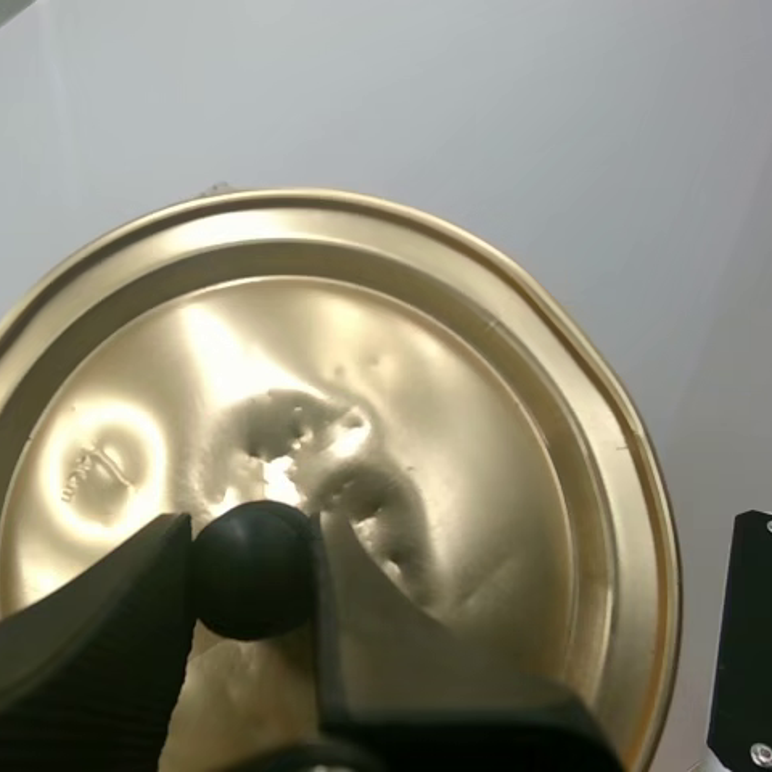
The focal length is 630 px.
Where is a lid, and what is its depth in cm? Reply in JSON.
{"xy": [312, 349], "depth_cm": 14.6}
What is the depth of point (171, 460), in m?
0.144
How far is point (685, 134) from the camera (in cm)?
44.2
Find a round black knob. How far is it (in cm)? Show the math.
Pixel: (251, 555)
Opposite edges: (248, 504), (254, 639)
Apparent size = √((254 − 248)² + (639 − 504)²) = 135 px
Physical size ≈ 2.5 cm
Depth = focal length × physical size ÷ apparent size = 630 × 2.5 ÷ 135 = 11.7 cm
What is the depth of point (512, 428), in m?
0.142
